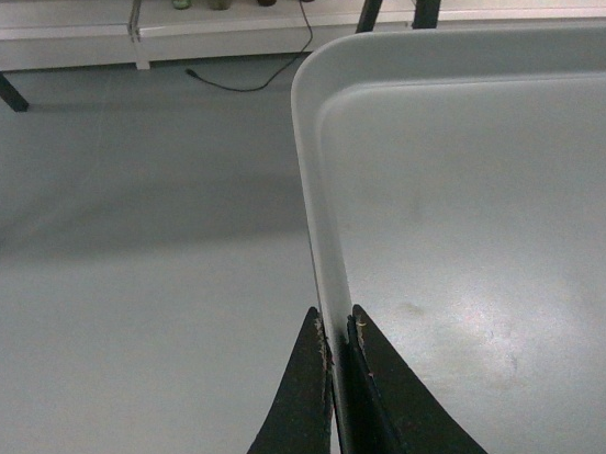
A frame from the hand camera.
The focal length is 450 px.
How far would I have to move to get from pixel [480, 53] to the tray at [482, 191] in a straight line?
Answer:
Measured in 3D, the distance from pixel [480, 53] to the tray at [482, 191] is 5.4 cm.
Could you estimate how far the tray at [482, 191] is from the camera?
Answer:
Looking through the camera, the tray at [482, 191] is about 13.1 cm away.
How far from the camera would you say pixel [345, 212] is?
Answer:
The camera sees pixel [345, 212] at a depth of 12.6 cm.
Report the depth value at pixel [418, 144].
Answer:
Relative to the camera, pixel [418, 144] sits at a depth of 14.1 cm.
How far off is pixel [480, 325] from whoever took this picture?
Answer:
Relative to the camera, pixel [480, 325] sits at a depth of 10.7 cm.
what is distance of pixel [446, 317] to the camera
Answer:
The picture puts pixel [446, 317] at a depth of 10.8 cm.
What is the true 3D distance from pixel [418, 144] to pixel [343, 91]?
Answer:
Pixel [418, 144] and pixel [343, 91] sit about 3.2 cm from each other.
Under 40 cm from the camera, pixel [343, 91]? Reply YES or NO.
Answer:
YES
